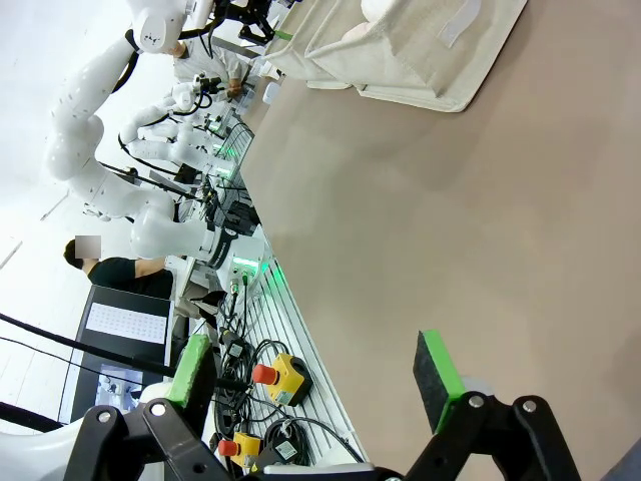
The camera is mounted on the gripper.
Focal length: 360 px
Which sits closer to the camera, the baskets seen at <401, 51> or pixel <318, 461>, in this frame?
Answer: the baskets seen at <401, 51>
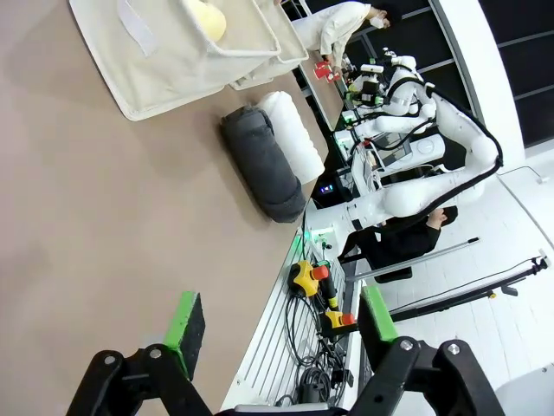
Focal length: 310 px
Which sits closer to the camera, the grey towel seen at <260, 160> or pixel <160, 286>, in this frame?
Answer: pixel <160, 286>
